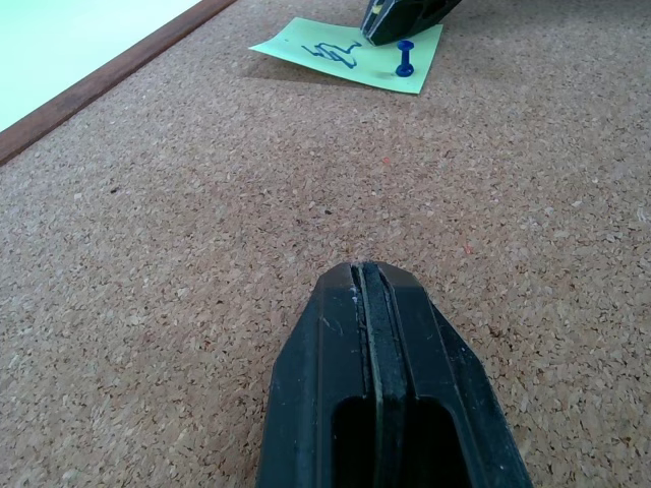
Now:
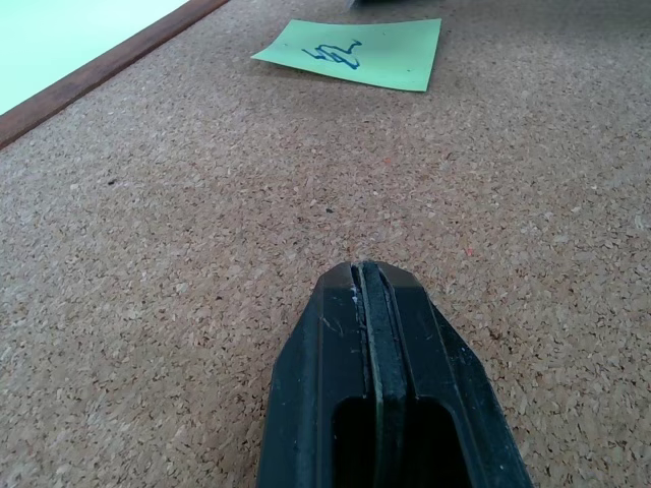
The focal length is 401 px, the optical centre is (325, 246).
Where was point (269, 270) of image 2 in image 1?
[268, 273]
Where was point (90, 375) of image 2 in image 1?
[94, 381]
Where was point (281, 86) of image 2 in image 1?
[279, 90]
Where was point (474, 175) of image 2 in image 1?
[473, 172]
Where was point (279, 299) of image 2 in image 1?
[278, 301]
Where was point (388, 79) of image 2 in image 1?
[385, 79]
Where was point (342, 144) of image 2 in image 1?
[340, 146]
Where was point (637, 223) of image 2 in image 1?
[639, 215]
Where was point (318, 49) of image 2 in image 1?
[318, 47]
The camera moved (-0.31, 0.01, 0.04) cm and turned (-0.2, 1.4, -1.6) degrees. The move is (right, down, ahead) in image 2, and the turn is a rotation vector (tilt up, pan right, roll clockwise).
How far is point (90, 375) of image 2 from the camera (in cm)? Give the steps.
In image 1: (94, 381)
Lens distortion: small
Corrected for the turn = (94, 381) rotated by (0.2, -1.4, 1.6) degrees = (77, 375)
Disparity in x = 77 - 90 = -13 px
Pixels from centre = 77 - 325 = -248 px
Depth = (focal length * move right - pixels from centre * move ahead) / disparity = (401 * (-0.31) - (-248) * 0.04) / (-13) = (-124.31 - (-9.92)) / (-13) = -114.39 / (-13) = 8.8 cm
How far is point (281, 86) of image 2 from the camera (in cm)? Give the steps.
In image 1: (279, 90)
Lens distortion: small
Corrected for the turn = (279, 90) rotated by (0.2, -1.4, 1.6) degrees = (273, 87)
Disparity in x = 273 - 281 = -8 px, too small to triangulate
Depth by eye: about 17.1 cm
